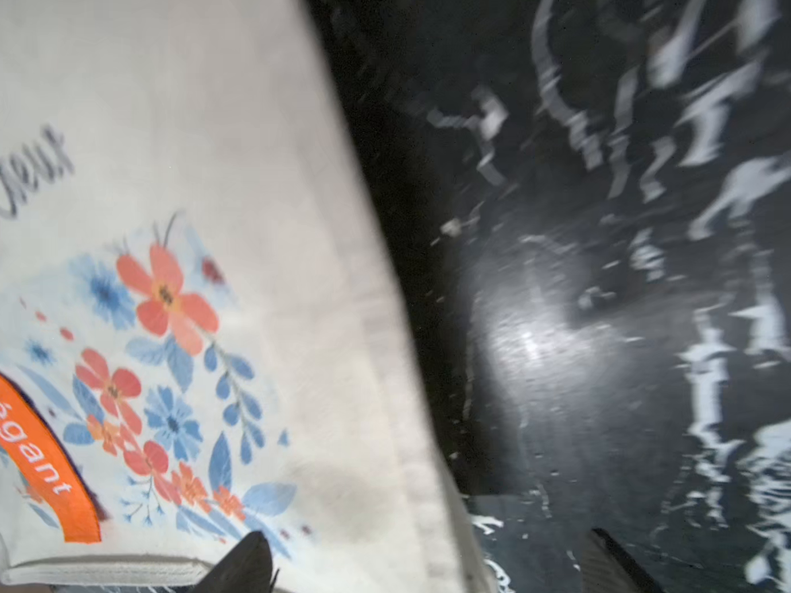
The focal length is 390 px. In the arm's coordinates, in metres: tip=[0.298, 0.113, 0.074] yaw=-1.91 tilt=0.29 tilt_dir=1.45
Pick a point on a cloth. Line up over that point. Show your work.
Cloth: pixel (135, 233)
Where the gripper would land: (476, 386)
Error right in the image ≈ -0.119 m
Error up in the image ≈ 0.051 m
Image right, in the arm's axes = (cos(yaw), sin(yaw)) = (cos(-1.91), sin(-1.91)) = (-0.333, -0.943)
Image up, in the arm's axes = (-sin(yaw), cos(yaw)) = (0.943, -0.333)
Move = error right × image right + error up × image up = -0.119 × (-0.333, -0.943) + 0.051 × (0.943, -0.333) = (0.088, 0.095) m
New position = tip + move = (0.298, 0.113) + (0.088, 0.095) = (0.386, 0.208) m
Distance to move = √(0.088² + 0.095²) = 0.129 m
Lined up to begin with (within 0.02 m)? 0.129 ≥ 0.02, so no
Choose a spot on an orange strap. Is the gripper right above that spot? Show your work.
Orange strap: pixel (9, 419)
Where the gripper would land: (476, 386)
Error right in the image ≈ -0.265 m
Error up in the image ≈ -0.064 m
Image right, in the arm's axes = (cos(yaw), sin(yaw)) = (cos(-1.91), sin(-1.91)) = (-0.333, -0.943)
Image up, in the arm's axes = (-sin(yaw), cos(yaw)) = (0.943, -0.333)
Move = error right × image right + error up × image up = -0.265 × (-0.333, -0.943) + (-0.064) × (0.943, -0.333) = (0.028, 0.271) m
New position = tip + move = (0.298, 0.113) + (0.028, 0.271) = (0.326, 0.384) m
Distance to move = √(0.028² + 0.271²) = 0.272 m
Lined up (within 0.02 m)? 0.272 ≥ 0.02, so no
